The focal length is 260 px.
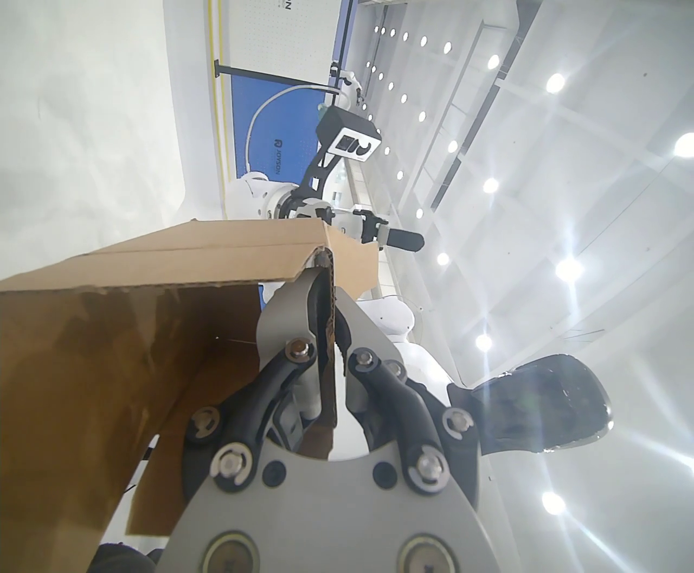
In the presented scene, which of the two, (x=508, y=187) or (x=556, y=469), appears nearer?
(x=556, y=469)

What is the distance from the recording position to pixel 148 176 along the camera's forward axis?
0.461 m

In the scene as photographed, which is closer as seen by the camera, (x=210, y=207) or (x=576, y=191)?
(x=210, y=207)

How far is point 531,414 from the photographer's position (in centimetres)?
45.4

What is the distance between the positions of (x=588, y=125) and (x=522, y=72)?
144.2cm

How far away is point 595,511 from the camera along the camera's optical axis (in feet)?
8.699

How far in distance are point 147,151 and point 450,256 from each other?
5521mm

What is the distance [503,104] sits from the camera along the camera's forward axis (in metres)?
4.071

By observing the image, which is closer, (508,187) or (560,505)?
(560,505)

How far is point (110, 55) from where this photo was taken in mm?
303

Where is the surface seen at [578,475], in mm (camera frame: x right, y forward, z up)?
(3029, 2874, -2251)

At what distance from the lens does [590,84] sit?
2.871 m

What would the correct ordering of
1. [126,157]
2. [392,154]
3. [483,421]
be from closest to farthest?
[126,157], [483,421], [392,154]

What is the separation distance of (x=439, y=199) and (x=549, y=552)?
6.131 metres

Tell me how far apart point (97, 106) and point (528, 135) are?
520.2cm

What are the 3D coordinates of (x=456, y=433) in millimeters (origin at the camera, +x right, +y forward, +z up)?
(33, 68, -38)

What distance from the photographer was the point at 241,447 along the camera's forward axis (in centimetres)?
6.4

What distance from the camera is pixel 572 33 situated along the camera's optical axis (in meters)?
2.940

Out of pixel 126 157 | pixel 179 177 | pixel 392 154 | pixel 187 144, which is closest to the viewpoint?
pixel 126 157

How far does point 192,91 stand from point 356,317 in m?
2.626

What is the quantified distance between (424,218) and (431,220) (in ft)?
0.768

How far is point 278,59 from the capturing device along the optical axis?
7.489 ft

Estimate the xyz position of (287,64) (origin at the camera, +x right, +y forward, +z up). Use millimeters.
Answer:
(-410, 2313, 2106)
